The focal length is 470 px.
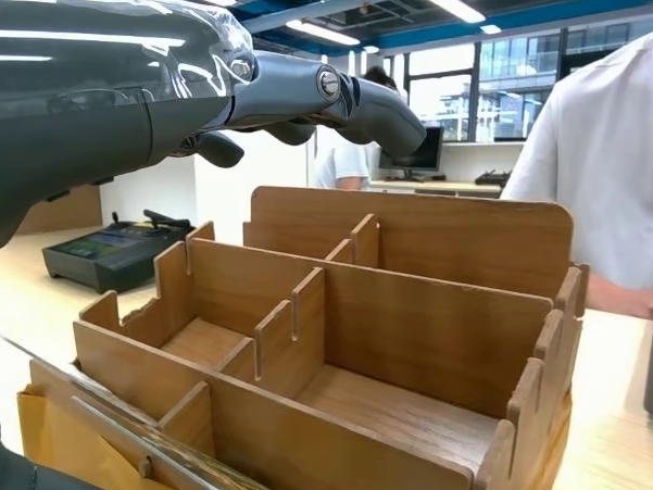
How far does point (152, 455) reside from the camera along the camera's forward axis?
5.38 inches

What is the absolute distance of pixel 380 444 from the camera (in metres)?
0.117

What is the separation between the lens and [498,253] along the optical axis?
0.655 ft

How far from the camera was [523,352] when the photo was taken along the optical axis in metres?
0.163

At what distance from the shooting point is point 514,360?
0.542 feet
